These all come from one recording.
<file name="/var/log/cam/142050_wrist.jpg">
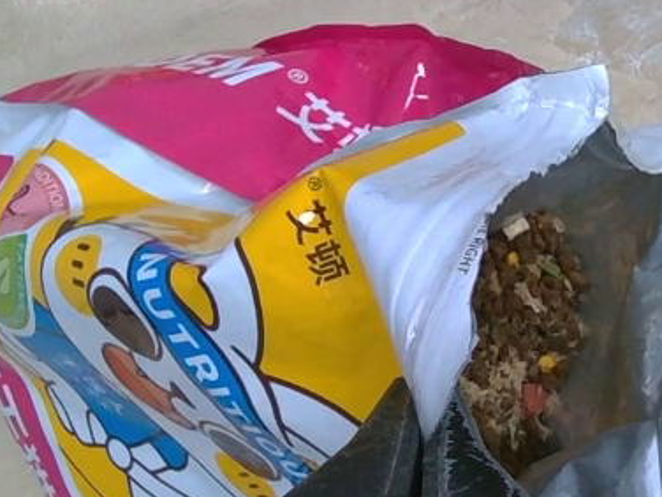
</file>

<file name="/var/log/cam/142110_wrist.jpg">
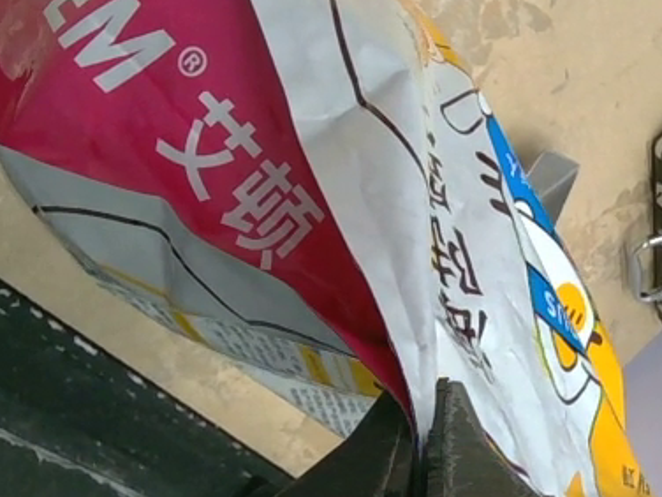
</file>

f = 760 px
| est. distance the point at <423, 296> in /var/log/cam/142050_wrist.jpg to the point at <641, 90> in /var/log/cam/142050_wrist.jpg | 0.353 m |
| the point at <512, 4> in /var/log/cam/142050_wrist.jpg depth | 0.420 m |
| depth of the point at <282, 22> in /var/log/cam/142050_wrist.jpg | 0.420 m |
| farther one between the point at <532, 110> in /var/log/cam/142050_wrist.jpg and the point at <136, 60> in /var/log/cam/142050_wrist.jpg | the point at <136, 60> in /var/log/cam/142050_wrist.jpg |
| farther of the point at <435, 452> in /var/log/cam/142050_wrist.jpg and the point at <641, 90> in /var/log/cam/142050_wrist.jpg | the point at <641, 90> in /var/log/cam/142050_wrist.jpg |
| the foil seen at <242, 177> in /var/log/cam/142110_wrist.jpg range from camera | 0.175 m |
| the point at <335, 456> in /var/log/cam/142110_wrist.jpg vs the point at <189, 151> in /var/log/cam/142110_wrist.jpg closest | the point at <335, 456> in /var/log/cam/142110_wrist.jpg |
